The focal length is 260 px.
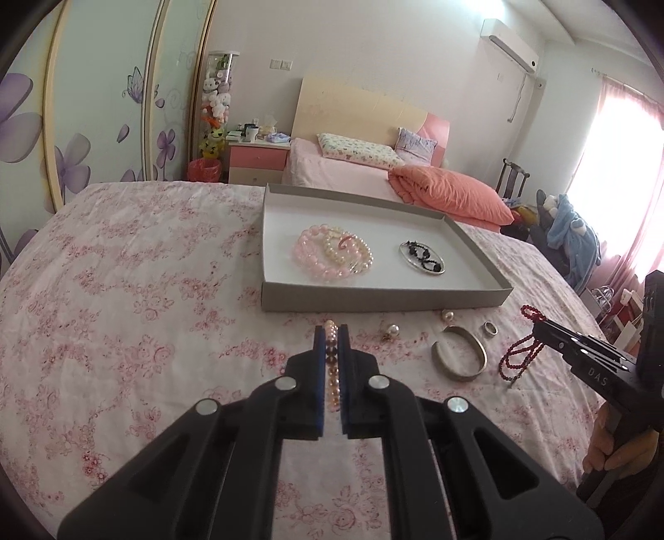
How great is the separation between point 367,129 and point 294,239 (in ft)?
6.94

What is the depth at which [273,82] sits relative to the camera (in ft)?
5.40

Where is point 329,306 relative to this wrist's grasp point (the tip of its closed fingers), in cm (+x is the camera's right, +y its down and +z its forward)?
(-0.1, -0.3, 9.7)

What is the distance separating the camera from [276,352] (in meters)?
0.19

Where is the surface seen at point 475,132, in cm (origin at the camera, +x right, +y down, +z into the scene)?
(161.5, -154.4, 220.3)

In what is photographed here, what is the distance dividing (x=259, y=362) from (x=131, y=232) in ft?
0.80

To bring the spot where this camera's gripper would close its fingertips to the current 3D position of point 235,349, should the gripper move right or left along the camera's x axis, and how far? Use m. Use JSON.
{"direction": "left", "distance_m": 0.074}

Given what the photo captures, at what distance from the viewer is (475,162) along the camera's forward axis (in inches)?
96.54

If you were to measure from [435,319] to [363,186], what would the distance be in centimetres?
129.9

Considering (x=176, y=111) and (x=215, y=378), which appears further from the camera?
(x=176, y=111)

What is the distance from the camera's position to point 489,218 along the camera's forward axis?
127.2cm

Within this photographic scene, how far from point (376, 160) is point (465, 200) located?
2.642 feet

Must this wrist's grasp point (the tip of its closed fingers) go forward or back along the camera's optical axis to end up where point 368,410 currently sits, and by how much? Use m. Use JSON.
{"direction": "back", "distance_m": 0.063}

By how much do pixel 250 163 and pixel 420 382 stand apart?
193.9 cm

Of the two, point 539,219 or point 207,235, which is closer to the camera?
point 207,235

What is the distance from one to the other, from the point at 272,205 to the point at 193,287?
7.35 inches

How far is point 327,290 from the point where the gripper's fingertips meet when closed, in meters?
0.09

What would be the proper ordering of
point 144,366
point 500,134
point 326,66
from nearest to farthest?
point 144,366, point 326,66, point 500,134

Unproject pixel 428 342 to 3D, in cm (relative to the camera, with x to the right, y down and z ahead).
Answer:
(9.8, 7.1, 23.6)

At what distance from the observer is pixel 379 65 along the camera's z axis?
167.6 cm

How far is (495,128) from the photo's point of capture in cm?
217.5

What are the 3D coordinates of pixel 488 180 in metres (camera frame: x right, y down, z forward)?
(1.994, -1.144, 2.645)

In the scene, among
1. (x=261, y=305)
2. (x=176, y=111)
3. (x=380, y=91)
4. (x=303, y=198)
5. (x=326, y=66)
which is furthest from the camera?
(x=380, y=91)

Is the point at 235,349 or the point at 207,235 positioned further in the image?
the point at 207,235

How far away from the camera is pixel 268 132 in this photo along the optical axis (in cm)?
180.2

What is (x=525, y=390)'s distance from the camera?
0.20 m

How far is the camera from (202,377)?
0.16 metres
